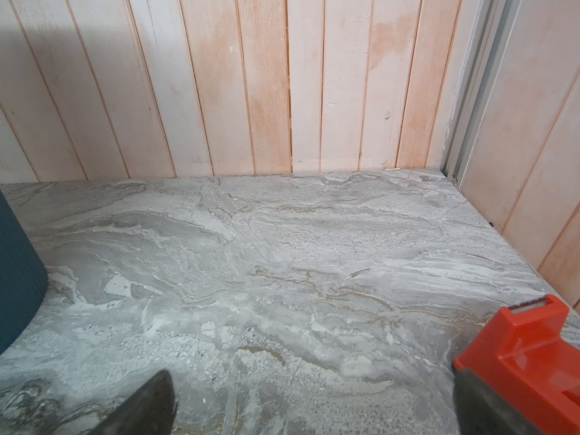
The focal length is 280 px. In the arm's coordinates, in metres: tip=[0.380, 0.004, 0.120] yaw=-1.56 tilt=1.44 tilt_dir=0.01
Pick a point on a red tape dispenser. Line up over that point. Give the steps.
Red tape dispenser: pixel (548, 371)
Going straight down, the gripper lands: below the picture
Error right in the picture ≈ 0.134 m
Error up in the picture ≈ 0.038 m
Picture right, in the arm's axes = (cos(yaw), sin(yaw)) = (cos(-1.56), sin(-1.56)) = (0.011, -1.000)
Picture up, in the arm's axes = (-sin(yaw), cos(yaw)) = (1.000, 0.011)
Move = error right × picture right + error up × picture up = 0.134 × (0.011, -1.000) + 0.038 × (1.000, 0.011) = (0.039, -0.134) m
New position = tip + move = (0.380, 0.004) + (0.039, -0.134) = (0.419, -0.130) m
Distance to move = √(0.039² + (-0.134)²) = 0.140 m
Already lined up (within 0.02 m)? 0.140 ≥ 0.02, so no
